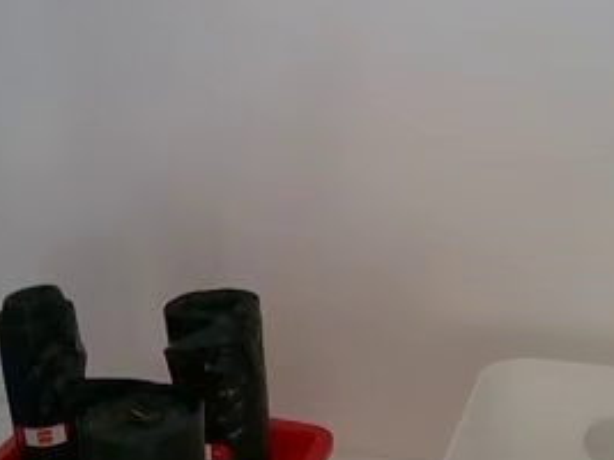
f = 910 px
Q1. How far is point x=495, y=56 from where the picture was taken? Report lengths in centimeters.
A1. ~51.5 cm

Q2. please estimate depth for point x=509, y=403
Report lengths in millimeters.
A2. ~487 mm

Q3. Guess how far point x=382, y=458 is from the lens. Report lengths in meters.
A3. ~0.612 m

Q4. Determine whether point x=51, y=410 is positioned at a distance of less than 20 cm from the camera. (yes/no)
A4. no

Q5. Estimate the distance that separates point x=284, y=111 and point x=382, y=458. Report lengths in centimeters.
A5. ~24.3 cm

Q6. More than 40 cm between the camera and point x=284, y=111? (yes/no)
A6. yes

